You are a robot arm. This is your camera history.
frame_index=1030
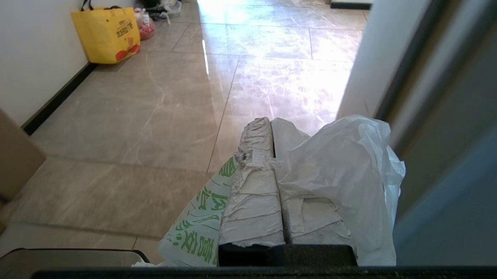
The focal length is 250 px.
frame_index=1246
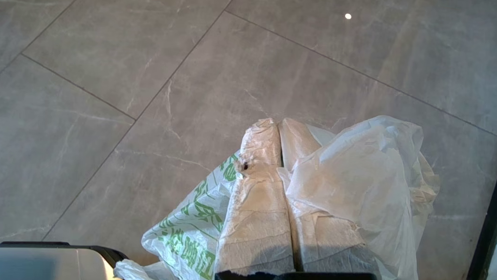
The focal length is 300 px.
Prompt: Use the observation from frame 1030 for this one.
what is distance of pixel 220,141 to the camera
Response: The depth is 100.2 centimeters.

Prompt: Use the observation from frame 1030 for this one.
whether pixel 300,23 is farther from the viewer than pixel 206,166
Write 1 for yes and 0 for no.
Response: 1

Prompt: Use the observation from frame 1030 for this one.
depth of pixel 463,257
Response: Its depth is about 40.7 centimeters.

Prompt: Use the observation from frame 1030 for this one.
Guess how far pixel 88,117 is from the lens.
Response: The depth is 110.1 centimeters.

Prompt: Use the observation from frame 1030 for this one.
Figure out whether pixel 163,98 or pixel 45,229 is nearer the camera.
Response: I'd say pixel 45,229.

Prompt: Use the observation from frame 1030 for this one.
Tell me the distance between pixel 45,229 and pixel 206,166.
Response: Best guess: 51.8 centimeters.

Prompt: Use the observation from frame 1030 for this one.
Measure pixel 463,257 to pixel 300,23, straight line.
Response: 167.1 centimeters or so.

